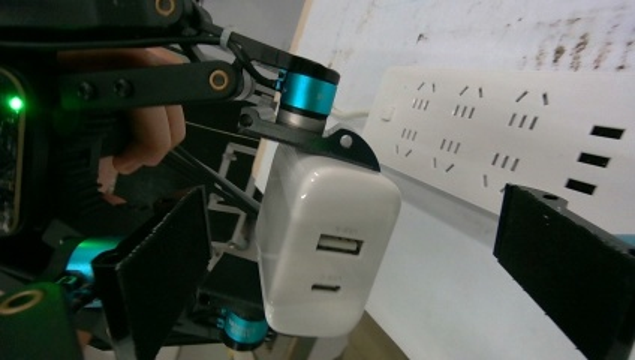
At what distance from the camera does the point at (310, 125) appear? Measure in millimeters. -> 78 mm
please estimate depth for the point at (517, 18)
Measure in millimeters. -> 235 mm
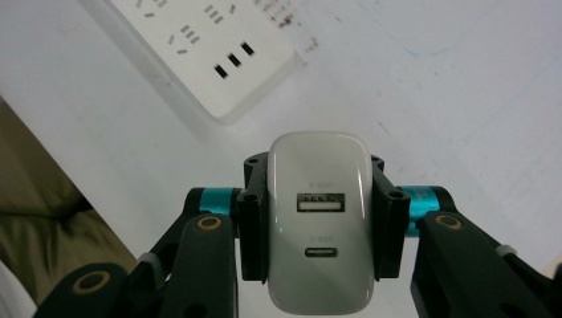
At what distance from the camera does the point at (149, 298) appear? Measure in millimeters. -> 57 mm
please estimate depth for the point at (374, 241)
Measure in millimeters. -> 85 mm
